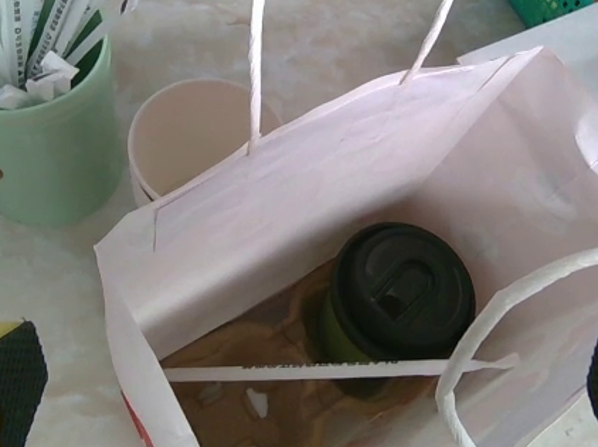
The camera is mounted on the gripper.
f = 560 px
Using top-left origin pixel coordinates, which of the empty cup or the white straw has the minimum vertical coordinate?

The empty cup

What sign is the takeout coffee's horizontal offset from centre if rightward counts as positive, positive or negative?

Positive

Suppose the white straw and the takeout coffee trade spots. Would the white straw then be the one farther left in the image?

No

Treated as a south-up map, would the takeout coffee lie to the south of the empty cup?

No

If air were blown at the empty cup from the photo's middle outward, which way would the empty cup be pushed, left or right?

Left

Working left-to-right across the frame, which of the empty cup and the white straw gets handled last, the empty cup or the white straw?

The white straw

